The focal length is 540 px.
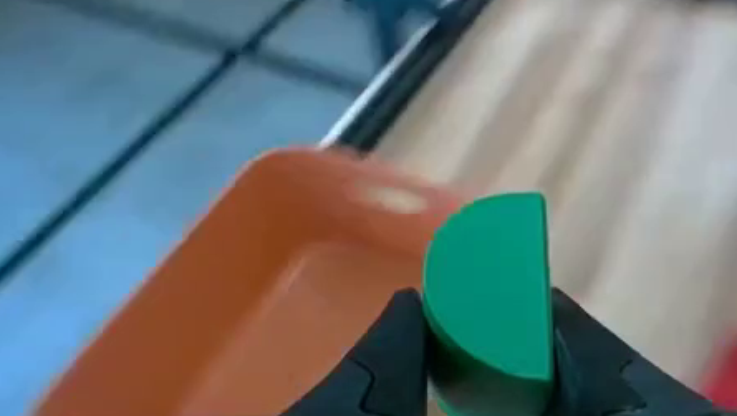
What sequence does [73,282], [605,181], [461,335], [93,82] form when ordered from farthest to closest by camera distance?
[93,82]
[73,282]
[605,181]
[461,335]

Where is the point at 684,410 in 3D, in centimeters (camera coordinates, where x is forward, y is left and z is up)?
(5.7, -3.6, -2.3)

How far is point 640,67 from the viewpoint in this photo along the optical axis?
37.6 centimetres

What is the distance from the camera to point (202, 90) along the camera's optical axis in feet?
6.25

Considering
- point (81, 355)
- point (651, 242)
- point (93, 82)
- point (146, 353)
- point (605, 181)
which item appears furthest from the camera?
point (93, 82)

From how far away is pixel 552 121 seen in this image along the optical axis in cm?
36.3

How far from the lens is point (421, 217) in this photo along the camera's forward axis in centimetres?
30.1

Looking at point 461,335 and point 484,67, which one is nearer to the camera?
point 461,335

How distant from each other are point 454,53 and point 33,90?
6.956 feet

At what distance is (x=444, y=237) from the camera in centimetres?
10.2

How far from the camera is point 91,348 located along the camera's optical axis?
0.24 m

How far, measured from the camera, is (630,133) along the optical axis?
343 millimetres

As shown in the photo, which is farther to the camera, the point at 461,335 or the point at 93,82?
the point at 93,82

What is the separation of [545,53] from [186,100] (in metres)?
1.68

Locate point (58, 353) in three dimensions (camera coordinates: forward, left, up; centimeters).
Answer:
(140.3, 76.7, -36.5)

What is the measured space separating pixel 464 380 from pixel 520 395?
0.01 m

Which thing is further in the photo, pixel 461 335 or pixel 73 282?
pixel 73 282

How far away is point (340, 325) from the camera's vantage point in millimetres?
304

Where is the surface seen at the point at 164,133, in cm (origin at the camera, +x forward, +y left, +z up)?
(181.5, 65.1, 23.9)

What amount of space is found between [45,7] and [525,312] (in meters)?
2.85

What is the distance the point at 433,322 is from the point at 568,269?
9.15 inches

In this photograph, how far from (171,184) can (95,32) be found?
3.207 feet

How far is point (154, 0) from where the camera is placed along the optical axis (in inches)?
90.55
